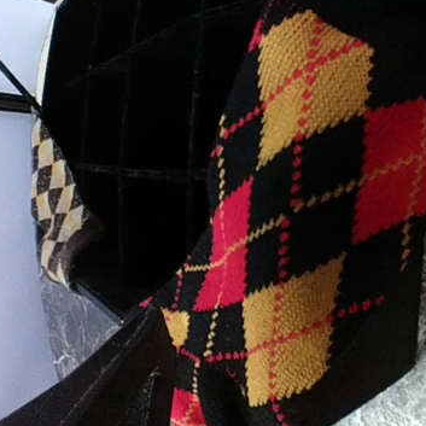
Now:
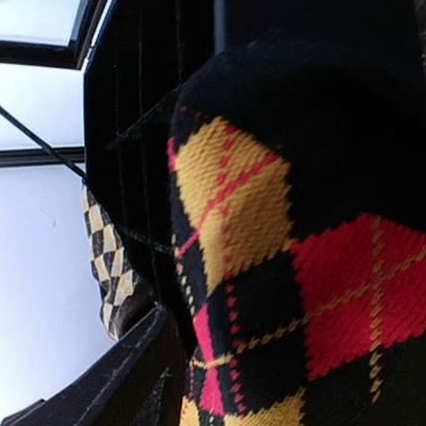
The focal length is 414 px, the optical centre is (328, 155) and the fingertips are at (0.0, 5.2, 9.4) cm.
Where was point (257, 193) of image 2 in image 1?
[345, 67]
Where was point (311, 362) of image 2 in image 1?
[356, 226]
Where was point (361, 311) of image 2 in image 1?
[405, 180]
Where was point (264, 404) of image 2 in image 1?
[309, 267]
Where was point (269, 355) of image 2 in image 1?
[323, 215]
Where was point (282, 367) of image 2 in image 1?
[330, 230]
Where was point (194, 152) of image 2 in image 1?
[287, 32]
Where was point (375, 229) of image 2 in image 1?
[425, 112]
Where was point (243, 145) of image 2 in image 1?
[332, 32]
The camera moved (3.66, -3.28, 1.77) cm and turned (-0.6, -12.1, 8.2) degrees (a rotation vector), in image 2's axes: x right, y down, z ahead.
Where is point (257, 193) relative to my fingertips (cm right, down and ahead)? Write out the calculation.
Same point in image 1: (345, 67)
Lens distortion: small
With the camera's turn undone = (345, 67) rotated by (0.6, 12.1, -8.2) degrees = (421, 52)
Shift in x = 421 - 257 = 164 px
Pixels from centre = 421 - 328 = 93 px
Depth = (focal length · move right - pixels from centre · move ahead) / shift = (414 · 3.66 - 93 · 1.77) / 164 = (1515.24 - 164.61) / 164 = 1350.63 / 164 = 8.2 cm
Right of the camera = (x - centre x) · depth / focal length = (257 - 328) · 8.2 / 414 = -1.4 cm
Down from the camera = (y - centre y) · depth / focal length = (193 - 155) · 8.2 / 414 = 0.8 cm
From the fingertips = (right, down, depth) - fingertips = (-1.4, 0.8, 8.2) - (0.0, 5.2, 9.4) = (-1.4, -4.4, -1.2) cm
Between the fingers? no
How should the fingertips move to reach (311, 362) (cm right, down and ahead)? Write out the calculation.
Same point in image 1: (356, 226)
Lens distortion: too large to triangulate
Depth by eye ≈ 8.7 cm
Right of the camera ≈ -0.4 cm
Down from the camera ≈ 4.7 cm
From the fingertips = (right, down, depth) - fingertips = (-0.4, 4.7, 8.7) - (0.0, 5.2, 9.4) = (-0.4, -0.5, -0.7) cm
Between the fingers? yes
